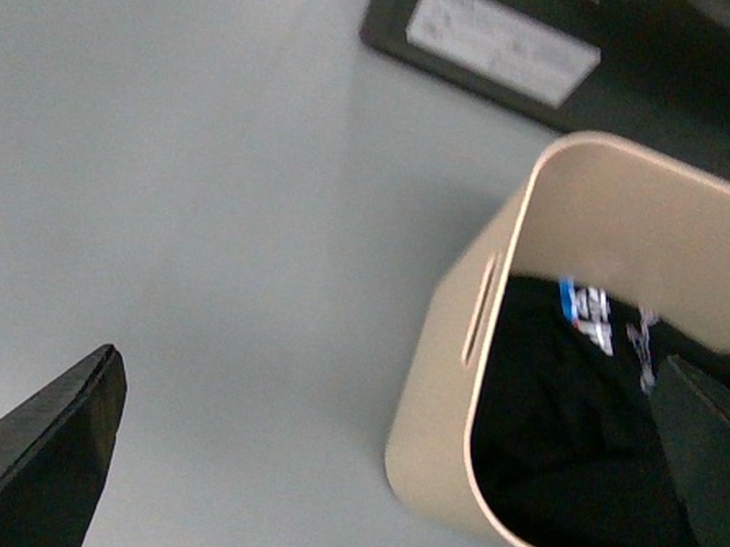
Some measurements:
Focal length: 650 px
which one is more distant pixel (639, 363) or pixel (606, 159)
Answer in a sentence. Pixel (639, 363) is the more distant one.
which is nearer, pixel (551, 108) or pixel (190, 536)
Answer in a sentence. Pixel (190, 536) is closer.
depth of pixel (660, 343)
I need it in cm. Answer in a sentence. The camera is 57 centimetres from pixel (660, 343).
